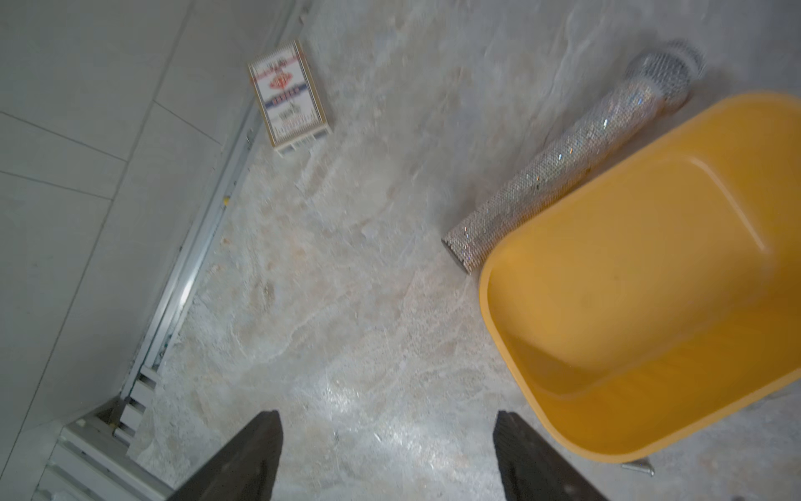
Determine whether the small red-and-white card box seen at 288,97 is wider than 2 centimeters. yes
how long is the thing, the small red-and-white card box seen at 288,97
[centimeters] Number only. 8.7
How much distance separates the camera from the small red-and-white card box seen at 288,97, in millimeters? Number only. 271
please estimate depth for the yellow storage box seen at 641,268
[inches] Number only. 9.5
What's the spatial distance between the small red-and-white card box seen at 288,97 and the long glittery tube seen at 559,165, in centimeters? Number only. 25.2
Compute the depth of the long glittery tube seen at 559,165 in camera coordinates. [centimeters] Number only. 22.8
